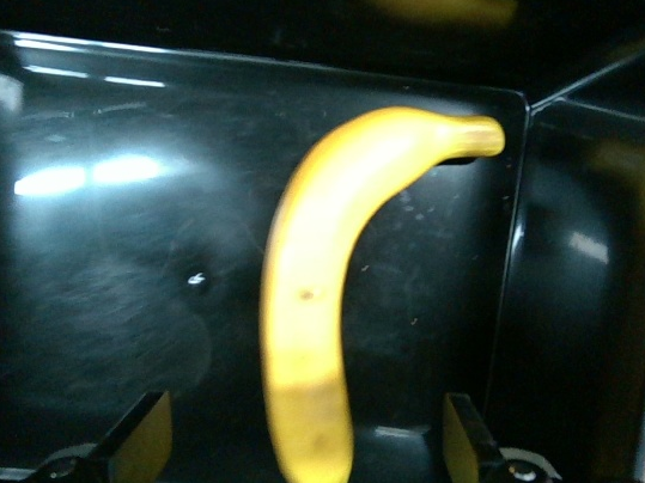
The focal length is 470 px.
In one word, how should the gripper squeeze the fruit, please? Gently
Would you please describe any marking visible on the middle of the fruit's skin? There is a small brownish spot on the skin.
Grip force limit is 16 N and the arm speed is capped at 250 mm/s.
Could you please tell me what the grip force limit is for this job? The grip force limit is 16 N.
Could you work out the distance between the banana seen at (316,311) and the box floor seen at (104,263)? approximately 10.8 centimeters
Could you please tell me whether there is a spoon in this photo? No, there isn't.
